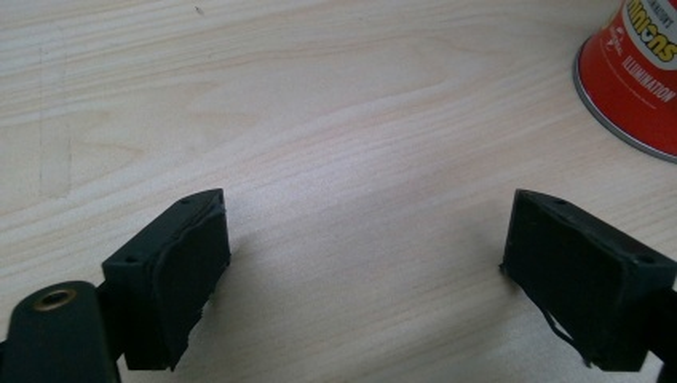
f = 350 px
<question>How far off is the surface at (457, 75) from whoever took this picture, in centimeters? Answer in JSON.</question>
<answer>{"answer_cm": 13.9}</answer>
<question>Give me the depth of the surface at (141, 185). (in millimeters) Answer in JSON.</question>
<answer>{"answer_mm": 116}</answer>
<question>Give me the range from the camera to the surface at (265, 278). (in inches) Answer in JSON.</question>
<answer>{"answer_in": 4.0}</answer>
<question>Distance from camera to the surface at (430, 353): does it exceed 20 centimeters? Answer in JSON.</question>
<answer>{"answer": false}</answer>
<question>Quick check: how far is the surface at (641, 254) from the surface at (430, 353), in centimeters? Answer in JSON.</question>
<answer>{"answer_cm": 5.5}</answer>
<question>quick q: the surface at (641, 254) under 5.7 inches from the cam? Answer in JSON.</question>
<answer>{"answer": true}</answer>
